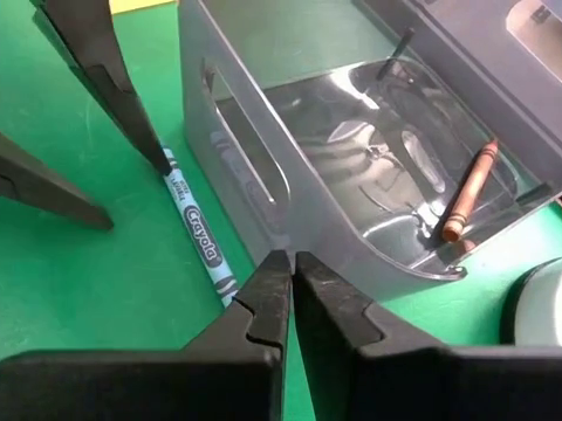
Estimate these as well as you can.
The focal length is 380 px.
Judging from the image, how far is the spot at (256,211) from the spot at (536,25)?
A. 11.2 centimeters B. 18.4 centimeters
B
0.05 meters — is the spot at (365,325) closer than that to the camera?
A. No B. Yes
A
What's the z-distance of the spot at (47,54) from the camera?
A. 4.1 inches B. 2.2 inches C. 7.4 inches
C
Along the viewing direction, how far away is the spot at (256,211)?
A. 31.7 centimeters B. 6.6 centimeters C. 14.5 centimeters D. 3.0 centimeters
C
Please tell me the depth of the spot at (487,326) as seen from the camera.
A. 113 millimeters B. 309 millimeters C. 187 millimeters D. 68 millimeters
C
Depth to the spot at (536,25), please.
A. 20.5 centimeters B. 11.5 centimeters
A
